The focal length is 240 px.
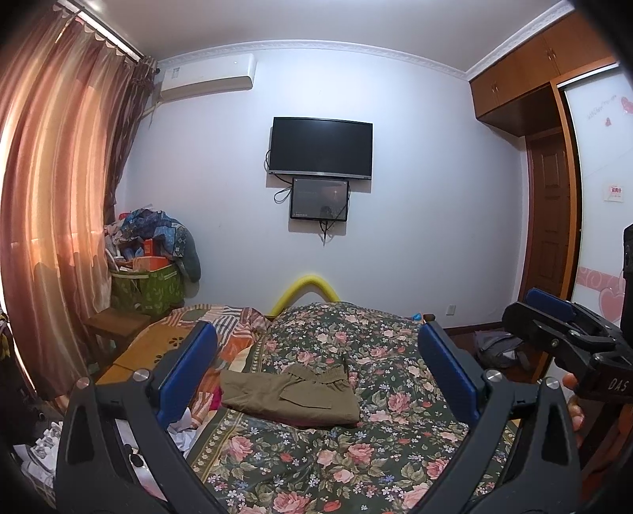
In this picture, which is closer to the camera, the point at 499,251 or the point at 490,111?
the point at 490,111

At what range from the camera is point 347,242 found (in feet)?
5.777

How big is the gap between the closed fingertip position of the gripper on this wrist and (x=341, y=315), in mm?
879

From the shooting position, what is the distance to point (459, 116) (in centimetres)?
164.7

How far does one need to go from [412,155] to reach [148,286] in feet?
6.916

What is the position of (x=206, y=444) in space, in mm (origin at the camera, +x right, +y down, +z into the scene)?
(-205, 348, 307)

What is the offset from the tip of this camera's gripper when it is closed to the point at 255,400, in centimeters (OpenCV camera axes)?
(-13.5, 28.2, 31.5)

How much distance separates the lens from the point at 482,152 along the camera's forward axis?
5.590 feet

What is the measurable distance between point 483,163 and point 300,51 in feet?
6.202

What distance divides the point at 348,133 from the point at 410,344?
144.2 cm

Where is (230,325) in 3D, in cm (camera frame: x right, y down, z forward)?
(-41.8, 33.6, 107.5)

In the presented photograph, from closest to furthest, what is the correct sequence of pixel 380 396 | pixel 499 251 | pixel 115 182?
1. pixel 380 396
2. pixel 115 182
3. pixel 499 251

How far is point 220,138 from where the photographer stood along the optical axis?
5.264 ft

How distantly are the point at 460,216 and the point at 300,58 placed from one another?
1891 millimetres

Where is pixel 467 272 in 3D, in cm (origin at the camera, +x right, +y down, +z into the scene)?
(132.7, 15.6, 185.2)

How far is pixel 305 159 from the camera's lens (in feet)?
5.210

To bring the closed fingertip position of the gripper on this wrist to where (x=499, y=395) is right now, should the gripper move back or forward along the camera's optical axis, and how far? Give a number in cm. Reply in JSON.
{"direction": "back", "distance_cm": 7.0}

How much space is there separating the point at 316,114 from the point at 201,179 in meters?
1.004

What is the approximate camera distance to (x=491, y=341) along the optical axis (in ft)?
4.398

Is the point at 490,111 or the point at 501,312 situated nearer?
the point at 490,111

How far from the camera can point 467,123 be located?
5.444ft

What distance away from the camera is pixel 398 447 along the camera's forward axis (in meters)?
0.325

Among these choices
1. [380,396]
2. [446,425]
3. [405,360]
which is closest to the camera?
[446,425]

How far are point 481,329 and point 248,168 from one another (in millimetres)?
2561

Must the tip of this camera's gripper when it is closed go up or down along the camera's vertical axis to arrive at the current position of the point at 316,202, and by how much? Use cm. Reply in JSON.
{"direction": "up", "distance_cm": 39.3}

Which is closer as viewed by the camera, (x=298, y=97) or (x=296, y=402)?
(x=296, y=402)

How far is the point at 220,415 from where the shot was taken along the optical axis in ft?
1.312
